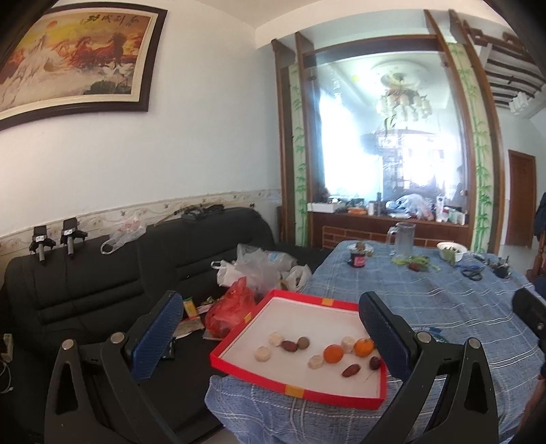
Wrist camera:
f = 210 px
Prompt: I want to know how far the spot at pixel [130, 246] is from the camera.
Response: 33.4 inches

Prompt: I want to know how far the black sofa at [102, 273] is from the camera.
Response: 27.8 inches

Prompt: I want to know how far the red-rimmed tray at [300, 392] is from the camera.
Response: 8.3 inches

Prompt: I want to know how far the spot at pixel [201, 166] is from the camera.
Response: 54.2 inches

